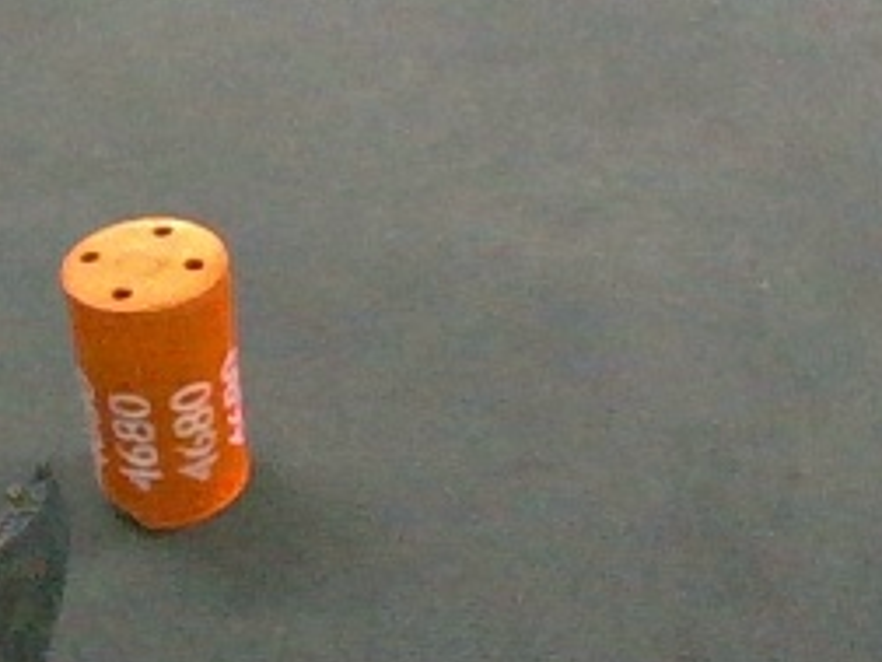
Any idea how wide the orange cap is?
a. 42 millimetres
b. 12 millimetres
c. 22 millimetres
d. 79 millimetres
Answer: a
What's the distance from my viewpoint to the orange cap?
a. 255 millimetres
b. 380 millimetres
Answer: b
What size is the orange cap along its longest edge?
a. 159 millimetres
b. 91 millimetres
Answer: b
